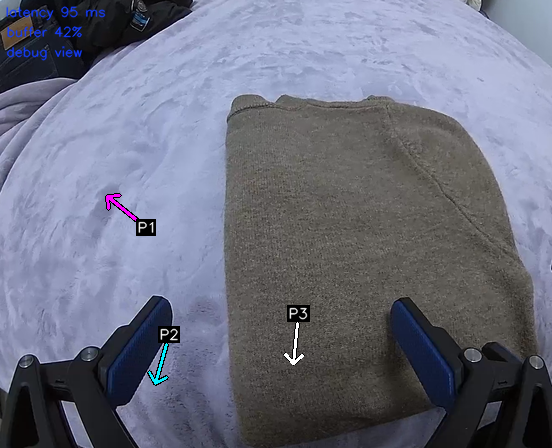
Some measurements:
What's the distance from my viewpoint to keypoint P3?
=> Roughly 115 mm.
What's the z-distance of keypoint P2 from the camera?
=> Roughly 146 mm.
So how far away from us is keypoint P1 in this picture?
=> Roughly 230 mm.
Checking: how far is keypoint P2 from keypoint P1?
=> Roughly 187 mm.
